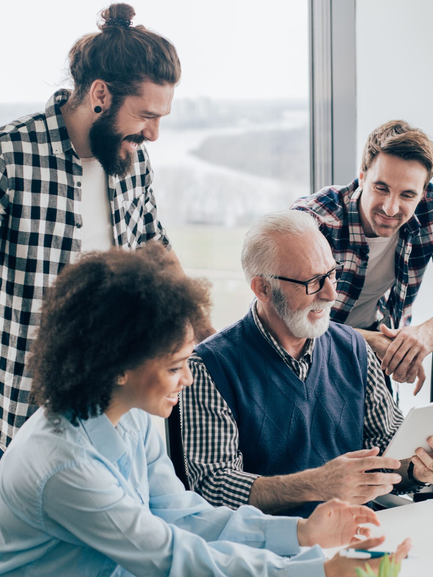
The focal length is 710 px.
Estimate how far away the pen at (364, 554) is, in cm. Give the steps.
Edges: (338, 551), (388, 555)
True span parallel to the image plane: about 8.7 cm
Span in pixels = sqrt((388 - 338)^2 + (555 - 551)^2) = 50 px
Depth = focal length * true span / span in pixels = 710 * 8.7 / 50 = 123.5 cm
